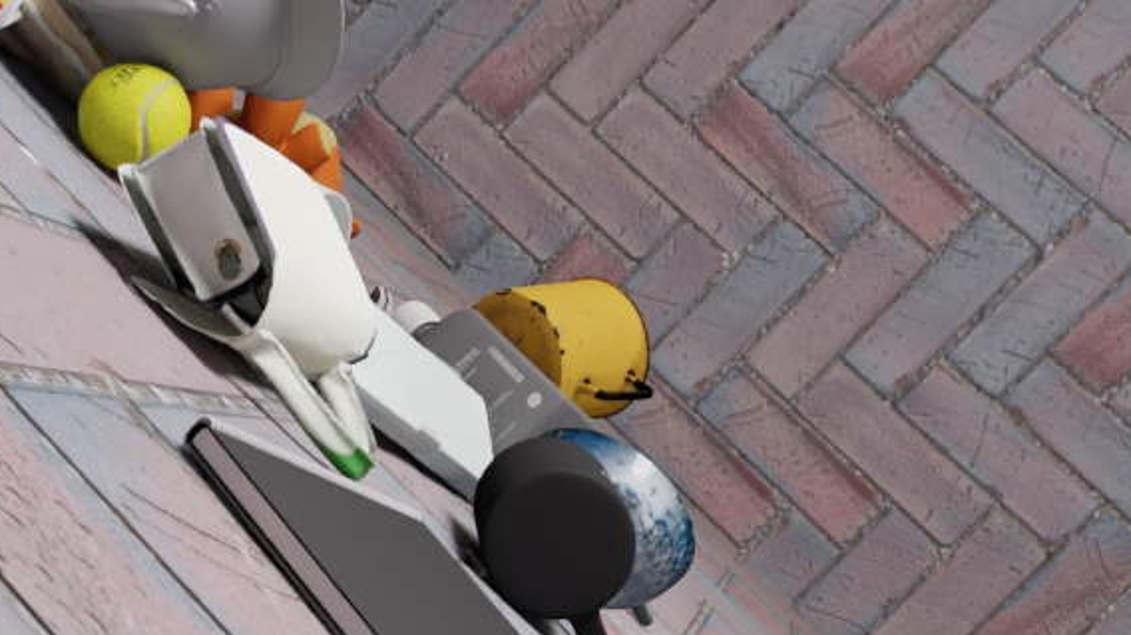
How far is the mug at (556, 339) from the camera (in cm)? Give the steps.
Edges: (528, 284), (648, 399)
Physical size: about 11.4 cm
Size in the image = sqrt((648 - 528)^2 + (399 - 284)^2) = 166 px
Focal length: about 1830 px
Depth = focal length * physical size / size in the image = 1830 * 11.4 / 166 = 125.7 cm
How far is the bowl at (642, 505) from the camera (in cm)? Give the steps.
Edges: (571, 428), (635, 614)
Physical size: about 11.2 cm
Size in the image = sqrt((635 - 571)^2 + (614 - 428)^2) = 197 px
Depth = focal length * physical size / size in the image = 1830 * 11.2 / 197 = 104.0 cm
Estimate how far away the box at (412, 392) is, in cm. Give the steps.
Edges: (349, 364), (475, 489)
Physical size: about 10.3 cm
Size in the image = sqrt((475 - 349)^2 + (489 - 364)^2) = 177 px
Depth = focal length * physical size / size in the image = 1830 * 10.3 / 177 = 106.5 cm
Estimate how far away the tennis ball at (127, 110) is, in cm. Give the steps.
Edges: (76, 116), (192, 116)
Physical size: about 6.8 cm
Size in the image = 192 - 76 = 116 px
Depth = focal length * physical size / size in the image = 1830 * 6.8 / 116 = 107.3 cm
